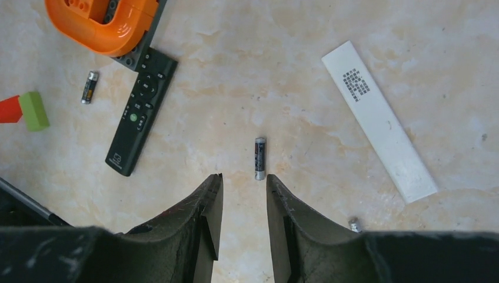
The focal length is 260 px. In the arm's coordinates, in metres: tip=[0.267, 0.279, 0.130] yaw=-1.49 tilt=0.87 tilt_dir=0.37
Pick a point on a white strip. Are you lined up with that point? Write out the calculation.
White strip: at (368, 104)
Where the gripper would land if it went straight down: (281, 159)
Error right in the picture ≈ 0.079 m
Error up in the picture ≈ 0.052 m
Picture right, in the arm's axes = (cos(yaw), sin(yaw)) = (cos(-1.49), sin(-1.49)) = (0.081, -0.997)
Picture up, in the arm's axes = (-sin(yaw), cos(yaw)) = (0.997, 0.081)
Move = error right · picture right + error up · picture up = 0.079 · (0.081, -0.997) + 0.052 · (0.997, 0.081) = (0.058, -0.075) m
New position = tip + move = (0.267, 0.279) + (0.058, -0.075) = (0.325, 0.204) m
Length of the move = √(0.058² + (-0.075)²) = 0.095 m
Lined up (within 0.02 m)? 0.095 ≥ 0.02, so no
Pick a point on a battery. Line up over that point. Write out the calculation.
Battery: at (92, 79)
Where the gripper would land if it went straight down: (281, 159)
Error right in the picture ≈ -0.236 m
Error up in the picture ≈ 0.090 m
Picture right, in the arm's axes = (cos(yaw), sin(yaw)) = (cos(-1.49), sin(-1.49)) = (0.081, -0.997)
Picture up, in the arm's axes = (-sin(yaw), cos(yaw)) = (0.997, 0.081)
Move = error right · picture right + error up · picture up = -0.236 · (0.081, -0.997) + 0.090 · (0.997, 0.081) = (0.071, 0.243) m
New position = tip + move = (0.267, 0.279) + (0.071, 0.243) = (0.338, 0.522) m
Length of the move = √(0.071² + 0.243²) = 0.253 m
Lined up to begin with (within 0.02 m)? 0.253 ≥ 0.02, so no
